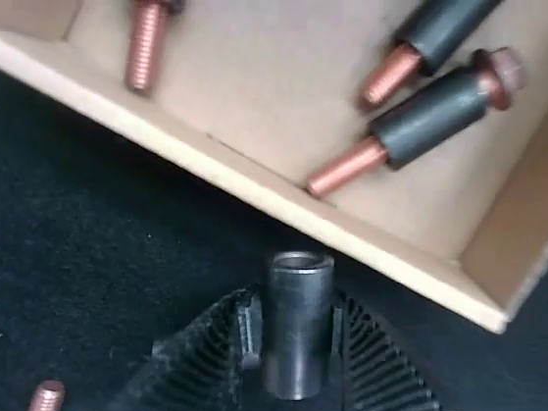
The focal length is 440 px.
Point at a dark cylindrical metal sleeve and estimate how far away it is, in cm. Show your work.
Position in the image: (297, 298)
Opposite edges: (294, 399), (298, 252)
Size in the image = sqrt((298 - 294)**2 + (399 - 252)**2) = 147 px
True size ~ 4.0 cm
Distance = focal length * true size / size in the image = 440 * 4.0 / 147 = 12.0 cm
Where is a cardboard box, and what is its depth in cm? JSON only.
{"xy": [251, 108], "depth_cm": 14.9}
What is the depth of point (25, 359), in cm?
16.2
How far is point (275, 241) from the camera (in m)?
0.160
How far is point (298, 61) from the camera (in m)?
0.148
